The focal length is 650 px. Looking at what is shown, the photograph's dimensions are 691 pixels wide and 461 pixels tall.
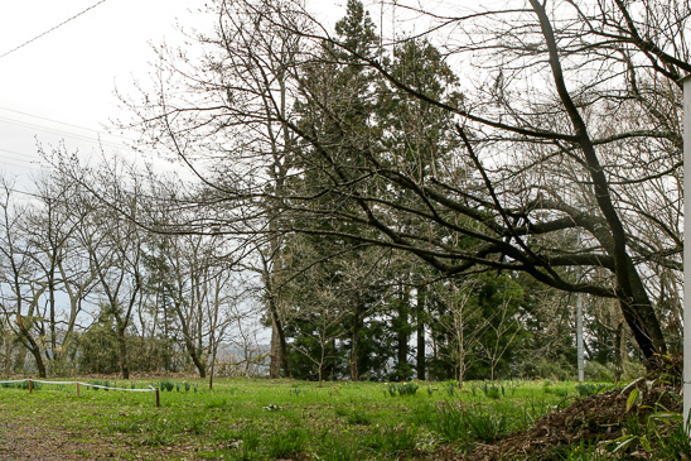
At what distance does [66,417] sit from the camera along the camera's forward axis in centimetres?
842

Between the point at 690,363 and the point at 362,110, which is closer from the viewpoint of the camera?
the point at 690,363

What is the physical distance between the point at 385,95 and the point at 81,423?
5.39m

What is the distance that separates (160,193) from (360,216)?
2053mm

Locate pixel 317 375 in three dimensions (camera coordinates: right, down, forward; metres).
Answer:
(-1.04, 5.29, 23.49)

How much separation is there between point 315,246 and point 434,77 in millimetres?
3280

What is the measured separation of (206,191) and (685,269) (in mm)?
4145

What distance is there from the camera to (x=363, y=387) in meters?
15.3

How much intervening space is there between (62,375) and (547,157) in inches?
806

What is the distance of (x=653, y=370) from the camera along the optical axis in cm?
516

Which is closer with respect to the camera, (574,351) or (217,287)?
(217,287)

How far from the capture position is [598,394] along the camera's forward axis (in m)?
5.34

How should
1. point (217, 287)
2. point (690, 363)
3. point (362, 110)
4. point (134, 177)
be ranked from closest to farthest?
1. point (690, 363)
2. point (362, 110)
3. point (134, 177)
4. point (217, 287)

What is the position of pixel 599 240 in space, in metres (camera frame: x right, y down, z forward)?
(2.47, 0.11, 6.61)

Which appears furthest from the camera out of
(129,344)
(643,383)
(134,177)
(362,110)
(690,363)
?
(129,344)

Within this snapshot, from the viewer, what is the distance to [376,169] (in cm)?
606

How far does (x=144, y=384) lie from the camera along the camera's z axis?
15.1 m

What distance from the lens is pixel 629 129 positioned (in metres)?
7.25

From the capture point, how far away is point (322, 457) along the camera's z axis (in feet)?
18.2

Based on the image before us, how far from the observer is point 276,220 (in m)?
6.60

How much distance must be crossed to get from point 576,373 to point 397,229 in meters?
19.4

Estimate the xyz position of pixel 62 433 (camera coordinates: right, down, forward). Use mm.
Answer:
(-3198, 2292, 7002)
